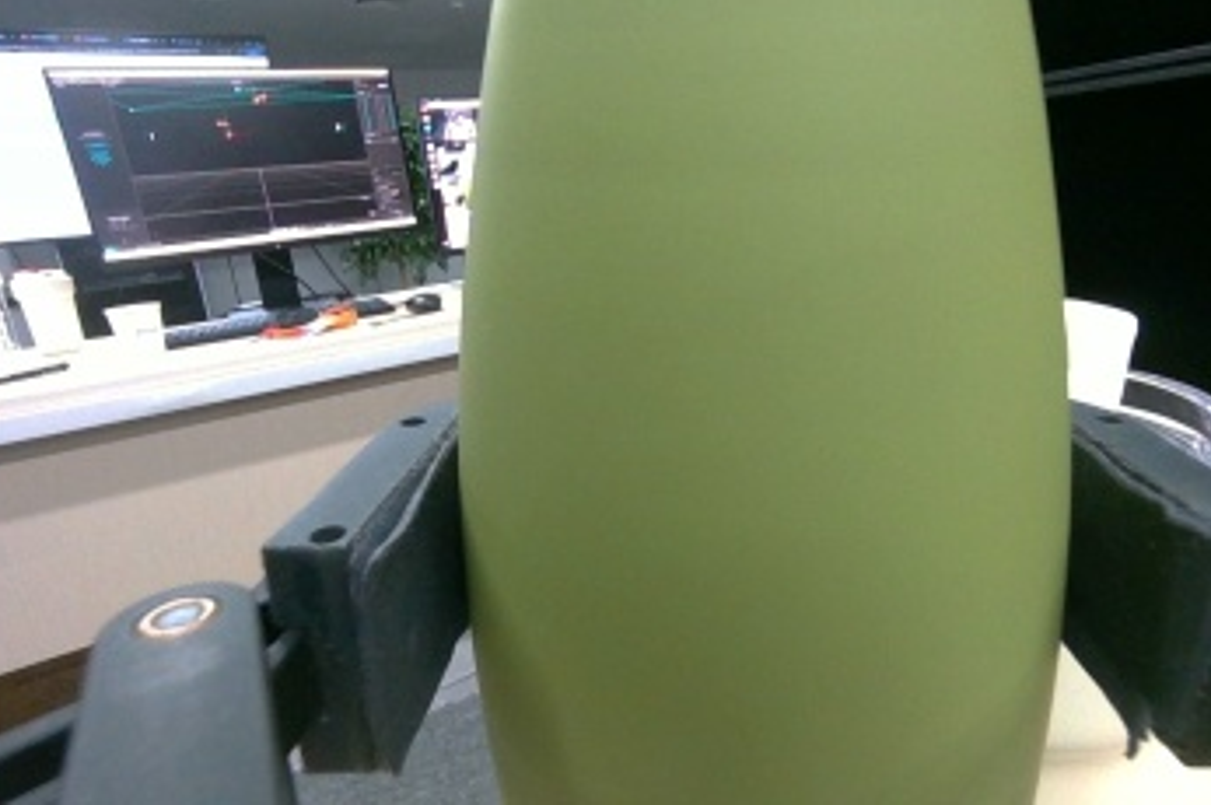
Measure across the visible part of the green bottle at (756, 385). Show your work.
Real size ≈ 5.7 cm
Edges: (463, 385), (1062, 385)
Apparent size = 1062 - 463 = 599 px
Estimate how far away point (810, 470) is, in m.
0.062
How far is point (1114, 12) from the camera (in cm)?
105.0
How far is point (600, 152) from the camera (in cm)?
6.1
